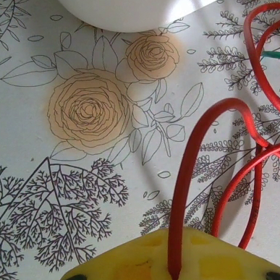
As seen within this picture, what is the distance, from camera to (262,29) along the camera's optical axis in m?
0.147

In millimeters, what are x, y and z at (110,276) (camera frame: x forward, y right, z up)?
(66, -7, -32)

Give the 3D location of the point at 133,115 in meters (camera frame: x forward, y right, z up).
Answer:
(0.134, -0.003, 0.012)

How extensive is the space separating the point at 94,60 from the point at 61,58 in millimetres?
16

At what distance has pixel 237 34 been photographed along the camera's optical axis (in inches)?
5.77

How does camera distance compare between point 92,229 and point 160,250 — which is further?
point 92,229

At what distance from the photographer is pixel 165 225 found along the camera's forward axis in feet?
0.393

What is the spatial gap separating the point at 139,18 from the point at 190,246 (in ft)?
0.327

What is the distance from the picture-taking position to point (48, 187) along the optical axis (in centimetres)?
12.5

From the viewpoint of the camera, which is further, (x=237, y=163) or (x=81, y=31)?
(x=81, y=31)

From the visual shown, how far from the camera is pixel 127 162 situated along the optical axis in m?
0.128

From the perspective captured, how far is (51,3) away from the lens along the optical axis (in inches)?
6.01

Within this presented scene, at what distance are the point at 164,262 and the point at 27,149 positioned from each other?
8.7 centimetres

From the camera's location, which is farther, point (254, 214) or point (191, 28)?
point (191, 28)

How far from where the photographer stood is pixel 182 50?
0.472 ft

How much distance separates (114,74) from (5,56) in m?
0.053

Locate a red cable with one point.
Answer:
(187, 182)

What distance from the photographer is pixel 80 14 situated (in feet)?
0.449
